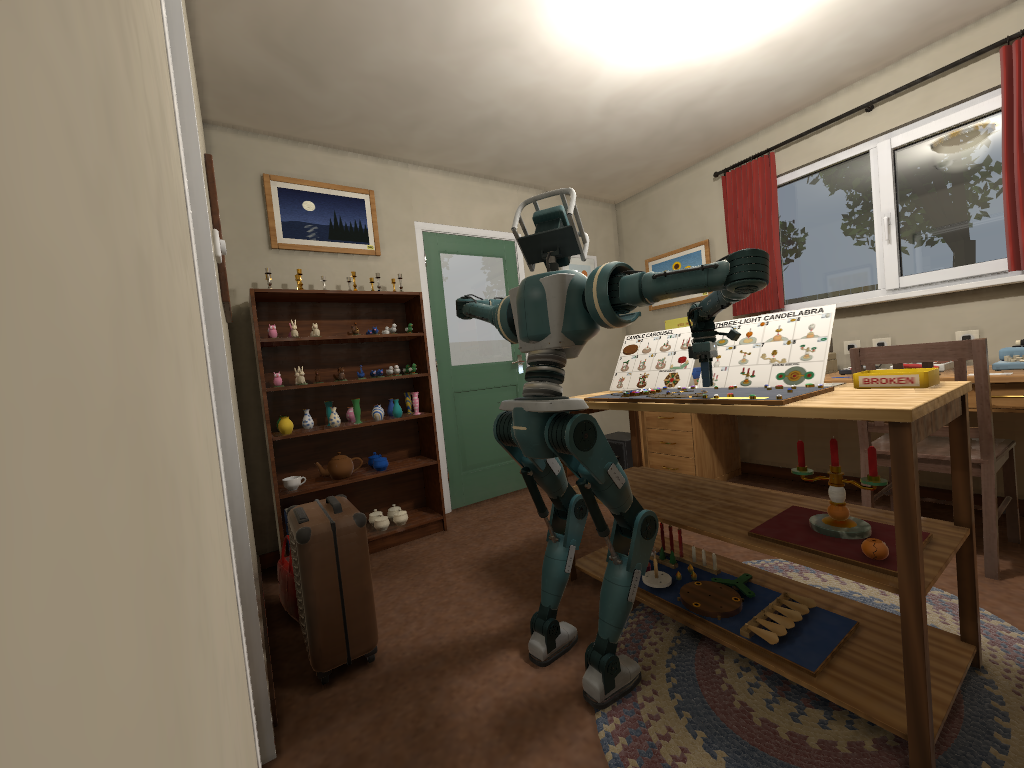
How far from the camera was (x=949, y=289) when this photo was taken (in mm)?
2096

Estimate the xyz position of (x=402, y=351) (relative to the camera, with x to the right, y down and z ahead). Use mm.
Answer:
(-728, -216, 2726)

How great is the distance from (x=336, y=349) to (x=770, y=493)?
7.692 feet

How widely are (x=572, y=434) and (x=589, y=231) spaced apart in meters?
3.11

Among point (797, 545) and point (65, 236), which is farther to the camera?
point (797, 545)

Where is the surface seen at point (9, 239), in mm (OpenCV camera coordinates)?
(-65, -19, 53)

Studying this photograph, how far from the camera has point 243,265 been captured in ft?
7.44

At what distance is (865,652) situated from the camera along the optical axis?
3.858 ft

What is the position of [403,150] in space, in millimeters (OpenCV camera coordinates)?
(-698, -1503, 2636)

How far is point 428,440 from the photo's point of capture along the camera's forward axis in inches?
104.01

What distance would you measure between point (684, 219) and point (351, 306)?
8.816ft

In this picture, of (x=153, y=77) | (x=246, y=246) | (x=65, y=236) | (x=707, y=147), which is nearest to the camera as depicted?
(x=65, y=236)

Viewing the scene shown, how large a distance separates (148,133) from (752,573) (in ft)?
6.67

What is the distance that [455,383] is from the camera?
2981 mm

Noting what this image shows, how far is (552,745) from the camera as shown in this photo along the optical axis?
1060 millimetres

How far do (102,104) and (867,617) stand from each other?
192.9cm

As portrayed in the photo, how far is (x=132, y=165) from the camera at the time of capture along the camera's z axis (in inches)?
5.51

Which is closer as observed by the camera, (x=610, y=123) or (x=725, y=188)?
(x=610, y=123)

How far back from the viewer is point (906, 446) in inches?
33.67

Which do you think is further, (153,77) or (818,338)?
(818,338)

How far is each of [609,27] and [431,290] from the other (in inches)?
68.27

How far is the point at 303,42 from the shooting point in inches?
68.41

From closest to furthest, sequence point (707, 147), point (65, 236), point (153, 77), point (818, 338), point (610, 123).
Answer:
point (65, 236), point (153, 77), point (818, 338), point (610, 123), point (707, 147)
